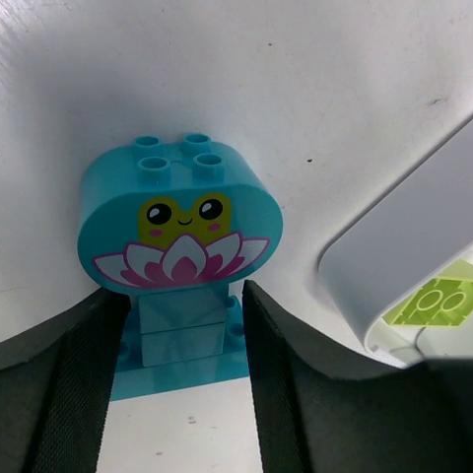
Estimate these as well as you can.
Question: How far does the hand need to go straight ahead to be even with the lime green lego at x=447, y=300 in cm?
Answer: Measured along the approach axis, the fingertips are short of the lime green lego at x=447, y=300 by 1.4 centimeters.

Question: The gripper needs to line up with the lime green lego at x=447, y=300; what side-to-side move does that take in cm?
Answer: Seen from the wrist camera, the lime green lego at x=447, y=300 is offset from the fingertips by 12.5 centimeters to the right.

